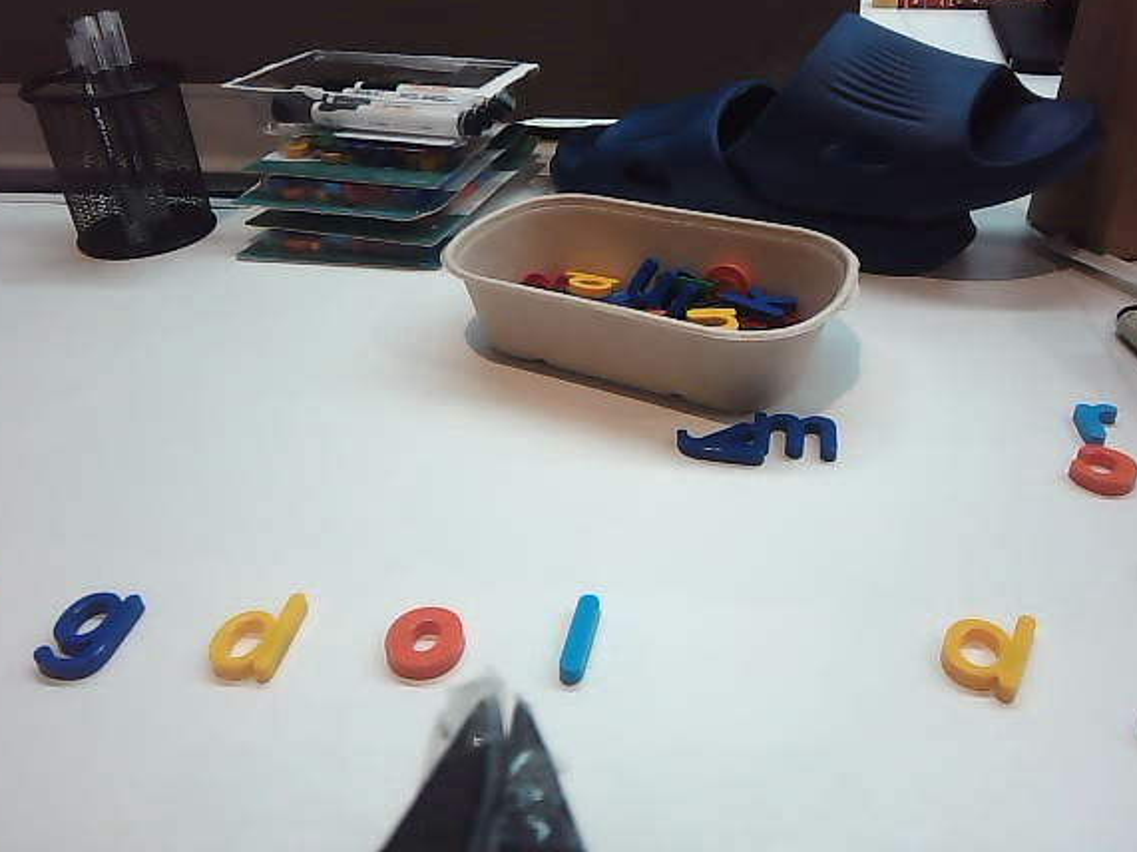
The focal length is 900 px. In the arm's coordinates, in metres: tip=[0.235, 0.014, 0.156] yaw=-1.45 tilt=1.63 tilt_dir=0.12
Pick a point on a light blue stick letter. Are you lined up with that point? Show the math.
Light blue stick letter: pixel (580, 638)
Where the gripper would land if lowered straight down: below the image
Offset right in the image ≈ -0.001 m
Offset up in the image ≈ 0.141 m
Image right, in the arm's axes = (cos(yaw), sin(yaw)) = (cos(-1.45), sin(-1.45)) = (0.121, -0.993)
Image up, in the arm's axes = (-sin(yaw), cos(yaw)) = (0.993, 0.121)
Move = offset right × image right + offset up × image up = -0.001 × (0.121, -0.993) + 0.141 × (0.993, 0.121) = (0.140, 0.018) m
New position = tip + move = (0.235, 0.014) + (0.140, 0.018) = (0.375, 0.032) m
Length of the move = √(0.140² + 0.018²) = 0.141 m
Lined up (within 0.02 m)? 0.141 ≥ 0.02, so no
